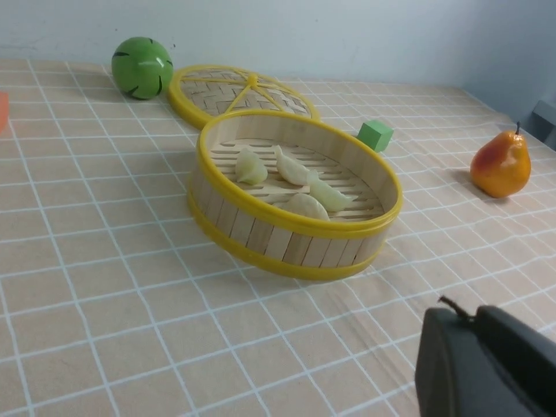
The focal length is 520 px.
Is the width of the pale dumpling located at <252, 172> above 50 millimeters?
nope
Ignore everything else; how wide is the round bamboo steamer located at <303, 248>? Use mm.
203 millimeters
Camera-to-pale dumpling located at <252, 172> range? Use mm.
544 millimeters
